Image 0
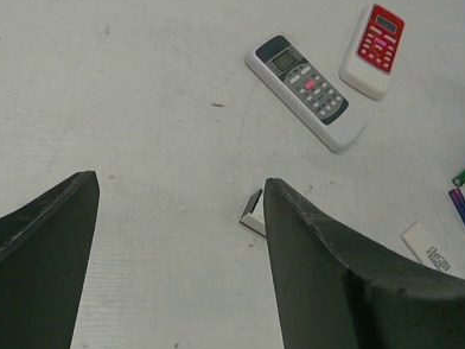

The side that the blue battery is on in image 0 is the right.
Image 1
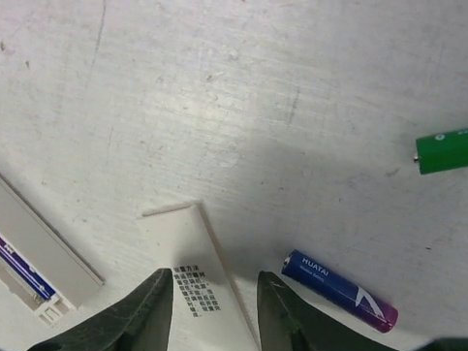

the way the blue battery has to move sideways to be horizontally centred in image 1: left.
